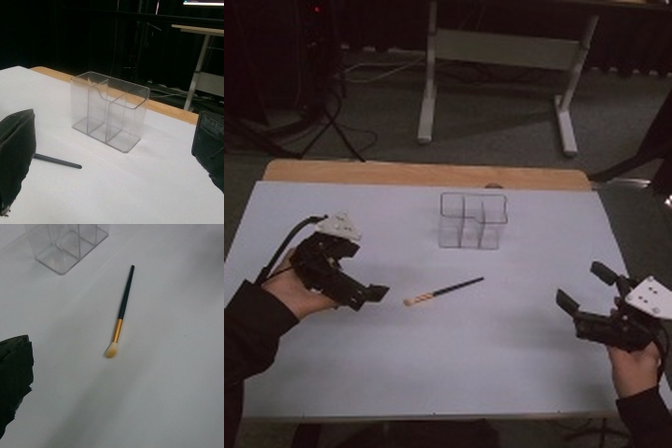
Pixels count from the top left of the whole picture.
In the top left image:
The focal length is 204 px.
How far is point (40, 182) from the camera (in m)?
0.282
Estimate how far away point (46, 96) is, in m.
0.524
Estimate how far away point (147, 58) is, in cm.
225.6
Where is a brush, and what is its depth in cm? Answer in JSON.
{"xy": [57, 162], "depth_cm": 31.5}
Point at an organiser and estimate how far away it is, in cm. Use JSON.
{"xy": [108, 109], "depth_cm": 32.6}
